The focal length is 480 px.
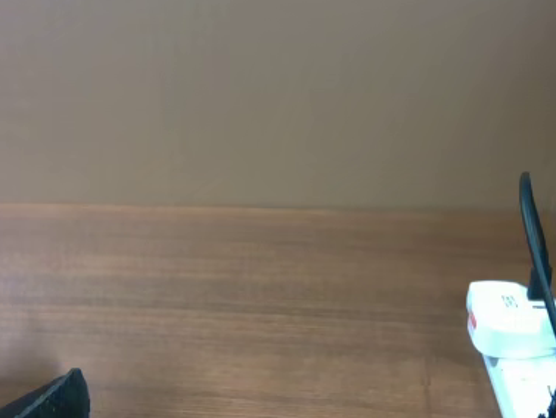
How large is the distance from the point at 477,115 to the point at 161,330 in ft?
1.412

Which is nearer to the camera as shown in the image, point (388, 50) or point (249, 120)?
point (388, 50)

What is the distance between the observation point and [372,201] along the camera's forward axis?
24.76 inches

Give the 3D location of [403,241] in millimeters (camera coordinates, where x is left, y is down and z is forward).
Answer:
(-145, 37, 543)

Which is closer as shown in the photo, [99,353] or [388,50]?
[99,353]

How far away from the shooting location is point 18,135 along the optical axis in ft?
2.148

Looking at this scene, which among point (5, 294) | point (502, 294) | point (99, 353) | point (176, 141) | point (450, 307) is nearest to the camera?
point (502, 294)

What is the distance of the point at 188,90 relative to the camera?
0.599m

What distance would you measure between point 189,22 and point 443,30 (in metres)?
0.289

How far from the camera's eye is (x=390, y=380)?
34.5cm

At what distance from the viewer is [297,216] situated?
2.017 ft

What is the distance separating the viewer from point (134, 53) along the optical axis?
0.589 m

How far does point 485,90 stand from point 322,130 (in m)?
0.201

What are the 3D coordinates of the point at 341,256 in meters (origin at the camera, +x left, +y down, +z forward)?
(-0.070, 0.051, 0.517)

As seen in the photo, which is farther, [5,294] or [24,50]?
[24,50]

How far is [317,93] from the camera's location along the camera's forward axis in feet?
1.901

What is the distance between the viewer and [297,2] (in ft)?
1.771

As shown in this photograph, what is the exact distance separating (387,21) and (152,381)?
1.437ft

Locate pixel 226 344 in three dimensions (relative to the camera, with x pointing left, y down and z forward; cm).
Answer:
(4.1, 11.1, 39.2)

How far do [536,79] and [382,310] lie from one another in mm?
340

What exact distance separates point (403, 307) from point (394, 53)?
297 millimetres

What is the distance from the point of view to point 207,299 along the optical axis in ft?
1.492

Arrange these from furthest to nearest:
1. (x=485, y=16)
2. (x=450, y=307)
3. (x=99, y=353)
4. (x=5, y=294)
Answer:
(x=485, y=16) → (x=5, y=294) → (x=450, y=307) → (x=99, y=353)
